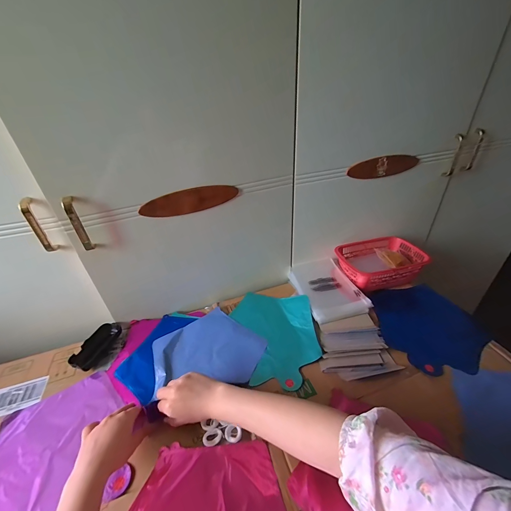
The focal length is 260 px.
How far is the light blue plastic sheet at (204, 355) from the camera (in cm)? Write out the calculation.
Edges: (153, 363), (266, 342)
True size ≈ 24.3 cm
Apparent size = √((266 - 153)² + (363 - 342)²) = 115 px
Distance = focal length · true size / apparent size = 260 · 24.3 / 115 = 54.9 cm
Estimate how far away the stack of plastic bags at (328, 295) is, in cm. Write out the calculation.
Edges: (289, 274), (372, 306)
True size ≈ 22.5 cm
Apparent size = √((372 - 289)² + (306 - 274)²) = 89 px
Distance = focal length · true size / apparent size = 260 · 22.5 / 89 = 65.7 cm
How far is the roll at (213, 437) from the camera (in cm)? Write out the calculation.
Edges: (202, 437), (222, 437)
True size ≈ 3.2 cm
Apparent size = 222 - 202 = 20 px
Distance = focal length · true size / apparent size = 260 · 3.2 / 20 = 41.6 cm
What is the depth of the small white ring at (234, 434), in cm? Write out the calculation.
Edges: (232, 424), (232, 443)
True size ≈ 3.0 cm
Apparent size = 443 - 424 = 19 px
Distance = focal length · true size / apparent size = 260 · 3.0 / 19 = 41.1 cm
